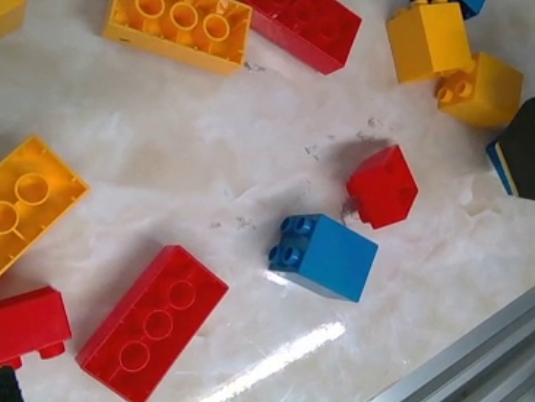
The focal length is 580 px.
**Question:** If you rotated the image a half turn, which side of the red lego at pixel <173, 297> would the blue brick at pixel <319, 253> be on, right or left?
(1) right
(2) left
**Answer:** (2) left

**Question:** Which half of the photo could you skip when looking for the red lego at pixel <173, 297>, right or left?
(1) right
(2) left
**Answer:** (1) right

